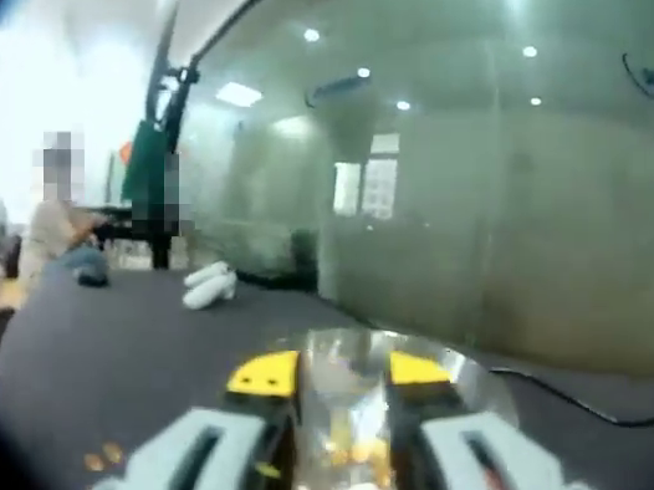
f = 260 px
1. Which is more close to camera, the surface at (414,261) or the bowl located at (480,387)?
bowl located at (480,387)
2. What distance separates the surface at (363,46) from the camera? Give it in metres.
0.529
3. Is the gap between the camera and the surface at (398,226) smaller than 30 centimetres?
Nope.
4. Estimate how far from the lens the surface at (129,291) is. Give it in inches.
17.8
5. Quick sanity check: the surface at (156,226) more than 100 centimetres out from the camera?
Nope.
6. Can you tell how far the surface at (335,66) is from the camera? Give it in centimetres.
60.2
